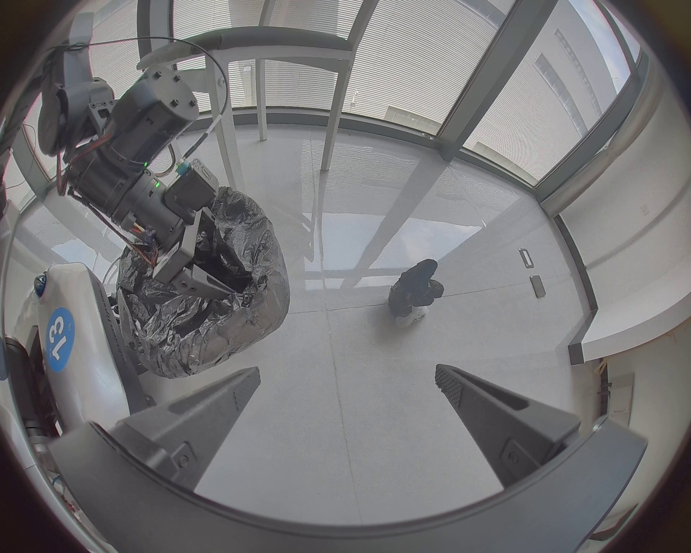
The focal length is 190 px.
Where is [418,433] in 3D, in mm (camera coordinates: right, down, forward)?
(182, 392, 363)

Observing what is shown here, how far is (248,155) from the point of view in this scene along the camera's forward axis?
1.953 feet

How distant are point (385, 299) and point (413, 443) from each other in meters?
0.388

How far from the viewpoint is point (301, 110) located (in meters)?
0.704

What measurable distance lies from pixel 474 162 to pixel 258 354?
1598 mm

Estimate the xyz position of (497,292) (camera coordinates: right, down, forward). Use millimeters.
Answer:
(597, 61, 603)

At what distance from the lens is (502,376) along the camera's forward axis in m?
0.469

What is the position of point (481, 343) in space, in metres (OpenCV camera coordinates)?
(0.438, 0.214, 0.500)

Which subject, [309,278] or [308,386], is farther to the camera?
[309,278]

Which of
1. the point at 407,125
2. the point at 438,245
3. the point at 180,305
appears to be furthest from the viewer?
the point at 407,125

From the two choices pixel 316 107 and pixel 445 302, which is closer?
pixel 445 302

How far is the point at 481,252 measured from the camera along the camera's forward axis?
2.179ft

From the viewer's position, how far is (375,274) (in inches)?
20.12

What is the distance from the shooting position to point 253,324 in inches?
7.38

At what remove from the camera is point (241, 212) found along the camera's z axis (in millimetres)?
224

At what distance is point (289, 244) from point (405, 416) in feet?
1.749

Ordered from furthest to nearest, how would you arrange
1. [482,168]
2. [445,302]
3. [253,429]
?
[482,168]
[445,302]
[253,429]

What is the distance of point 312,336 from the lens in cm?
41.2

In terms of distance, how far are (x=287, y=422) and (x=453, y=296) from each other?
1.892ft

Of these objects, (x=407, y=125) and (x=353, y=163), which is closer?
(x=353, y=163)

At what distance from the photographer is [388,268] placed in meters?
0.527

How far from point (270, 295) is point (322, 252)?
31.9 cm

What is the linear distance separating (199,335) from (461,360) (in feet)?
1.997
